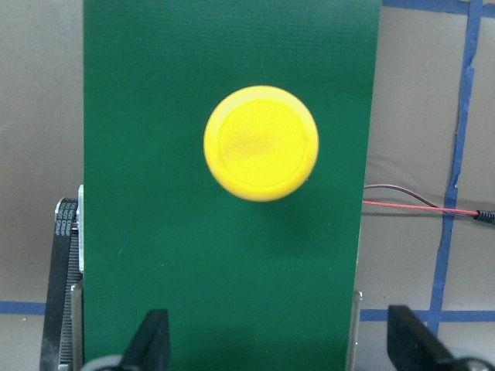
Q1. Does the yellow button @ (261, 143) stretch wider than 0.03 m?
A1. yes

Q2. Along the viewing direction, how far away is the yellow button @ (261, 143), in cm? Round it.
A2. 15

